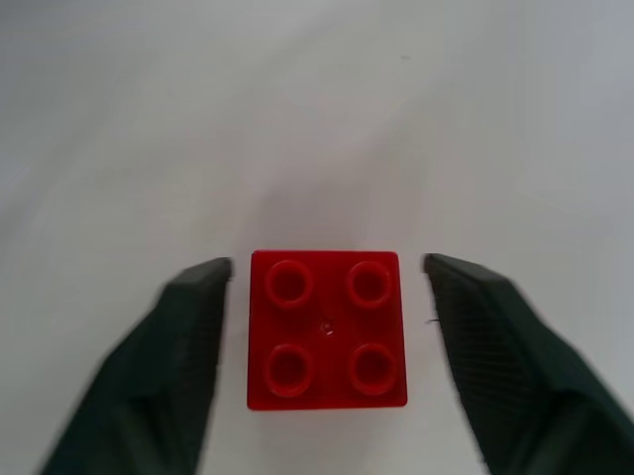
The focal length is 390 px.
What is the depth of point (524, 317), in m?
0.068
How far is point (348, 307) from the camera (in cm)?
9.2
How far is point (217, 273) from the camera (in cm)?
9.6
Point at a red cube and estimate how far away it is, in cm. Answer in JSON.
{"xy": [327, 348], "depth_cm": 9.0}
